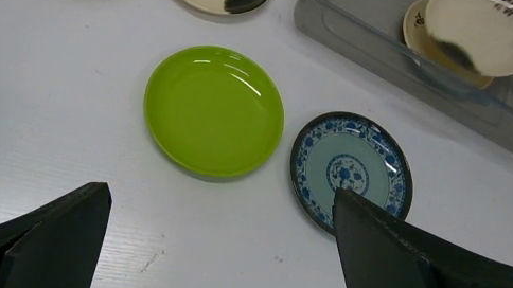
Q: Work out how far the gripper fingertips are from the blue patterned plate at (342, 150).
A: 35.3 cm
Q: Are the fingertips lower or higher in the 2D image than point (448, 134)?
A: lower
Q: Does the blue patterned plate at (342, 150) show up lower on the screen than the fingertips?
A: no
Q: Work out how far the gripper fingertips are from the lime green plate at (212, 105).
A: 30.9 cm
